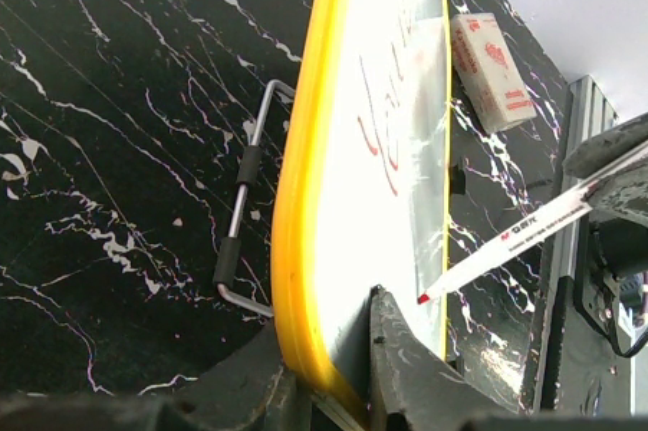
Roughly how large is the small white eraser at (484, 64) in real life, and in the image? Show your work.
Real span: about 11.7 cm
Edges: (462, 14), (511, 126)
Span in the image = sqrt((511 - 462)^2 + (126 - 14)^2) = 122 px
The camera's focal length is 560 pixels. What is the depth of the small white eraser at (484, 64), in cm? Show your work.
Distance from the camera = focal length * real span / span in the image = 560 * 11.7 / 122 = 53.7 cm
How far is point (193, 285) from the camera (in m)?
0.277
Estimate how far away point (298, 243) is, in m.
0.087
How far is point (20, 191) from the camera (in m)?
0.237
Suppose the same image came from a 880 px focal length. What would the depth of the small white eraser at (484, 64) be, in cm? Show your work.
Distance from the camera = focal length * real span / span in the image = 880 * 11.7 / 122 = 84.4 cm
